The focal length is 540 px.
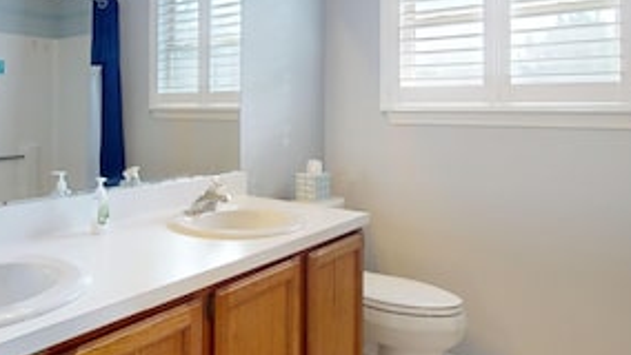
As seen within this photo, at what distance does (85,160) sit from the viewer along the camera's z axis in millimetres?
1669

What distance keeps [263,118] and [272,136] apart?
0.11 metres

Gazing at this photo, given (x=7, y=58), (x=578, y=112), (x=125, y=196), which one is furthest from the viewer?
(x=578, y=112)

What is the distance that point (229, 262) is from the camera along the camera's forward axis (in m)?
1.40

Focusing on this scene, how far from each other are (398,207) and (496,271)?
464mm

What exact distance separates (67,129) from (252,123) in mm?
956

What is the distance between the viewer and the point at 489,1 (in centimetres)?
254

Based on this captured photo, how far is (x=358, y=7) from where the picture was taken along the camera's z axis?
281cm

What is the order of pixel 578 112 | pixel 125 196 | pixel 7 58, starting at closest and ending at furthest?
pixel 7 58 < pixel 125 196 < pixel 578 112

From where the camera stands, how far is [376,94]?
282 centimetres

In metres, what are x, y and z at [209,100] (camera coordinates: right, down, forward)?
(-0.44, -0.31, 2.18)

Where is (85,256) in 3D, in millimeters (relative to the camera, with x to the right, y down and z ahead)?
(-597, 210, 1340)

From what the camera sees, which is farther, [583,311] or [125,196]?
[583,311]

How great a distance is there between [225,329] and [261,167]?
1.17 metres

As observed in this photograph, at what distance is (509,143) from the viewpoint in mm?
2605

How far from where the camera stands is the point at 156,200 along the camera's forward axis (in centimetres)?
194

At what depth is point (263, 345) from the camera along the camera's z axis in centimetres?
157

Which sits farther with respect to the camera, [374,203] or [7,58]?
[374,203]

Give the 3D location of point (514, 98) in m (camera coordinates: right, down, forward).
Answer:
(0.78, -0.35, 2.55)

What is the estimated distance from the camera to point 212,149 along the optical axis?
2215 millimetres

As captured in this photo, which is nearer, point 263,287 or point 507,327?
point 263,287

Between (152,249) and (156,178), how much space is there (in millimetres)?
561

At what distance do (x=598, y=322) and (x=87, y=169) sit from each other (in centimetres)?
207
